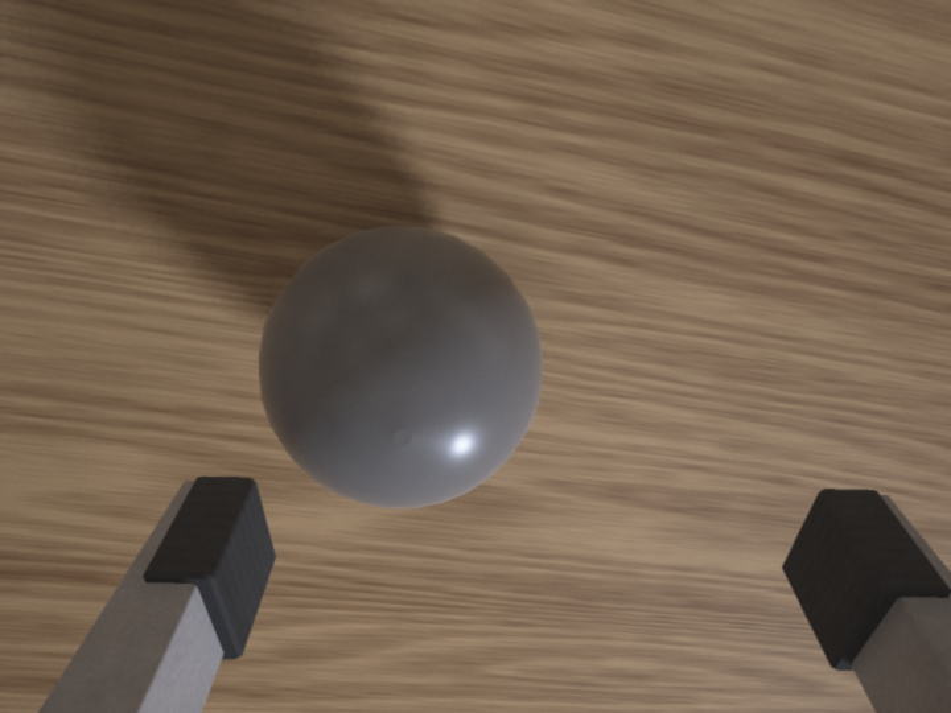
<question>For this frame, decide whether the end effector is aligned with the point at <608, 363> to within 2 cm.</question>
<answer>nope</answer>
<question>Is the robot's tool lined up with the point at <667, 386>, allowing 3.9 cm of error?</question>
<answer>nope</answer>
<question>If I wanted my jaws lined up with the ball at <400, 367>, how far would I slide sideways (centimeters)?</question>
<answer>left by 2.1 cm</answer>
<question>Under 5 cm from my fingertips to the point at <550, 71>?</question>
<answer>nope</answer>
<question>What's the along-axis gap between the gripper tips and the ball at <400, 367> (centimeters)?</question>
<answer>1.5 cm</answer>
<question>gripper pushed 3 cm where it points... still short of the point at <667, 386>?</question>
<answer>yep</answer>
